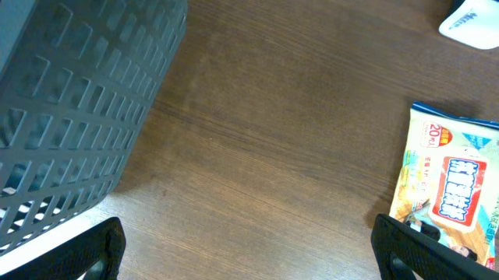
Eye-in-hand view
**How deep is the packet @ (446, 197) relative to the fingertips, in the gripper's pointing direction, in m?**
For the fingertips to be even with the packet @ (446, 197), the arm must advance 0.213 metres.

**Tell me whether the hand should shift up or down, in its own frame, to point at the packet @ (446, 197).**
In the gripper's frame, the vertical direction toward the packet @ (446, 197) is down.

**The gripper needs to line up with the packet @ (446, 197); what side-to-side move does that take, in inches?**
The side offset from the fingertips to the packet @ (446, 197) works out to 11.0 inches right.

